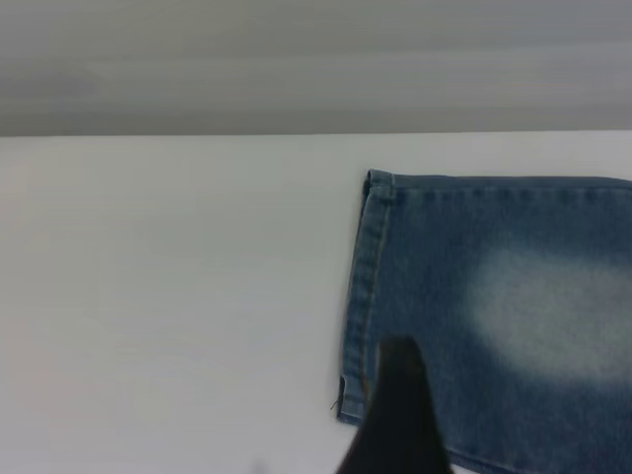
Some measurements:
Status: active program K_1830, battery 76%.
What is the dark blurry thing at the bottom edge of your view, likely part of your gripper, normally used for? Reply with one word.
Grasping
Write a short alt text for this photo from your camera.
A piece of blue denim with stitched edges lies on a plain white surface.
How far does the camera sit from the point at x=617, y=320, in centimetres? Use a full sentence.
The point at x=617, y=320 appears at a camera distance of 44.3 cm.
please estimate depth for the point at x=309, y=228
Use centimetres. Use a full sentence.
The camera is separated from the point at x=309, y=228 by 47.9 cm.
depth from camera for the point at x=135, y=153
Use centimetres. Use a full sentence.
The picture puts the point at x=135, y=153 at a depth of 50.6 cm.
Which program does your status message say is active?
K_1830
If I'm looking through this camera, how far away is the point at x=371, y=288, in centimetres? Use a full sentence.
Looking through the camera, the point at x=371, y=288 is about 45.4 cm away.
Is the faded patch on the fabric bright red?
No, it's a pale whitish blue.
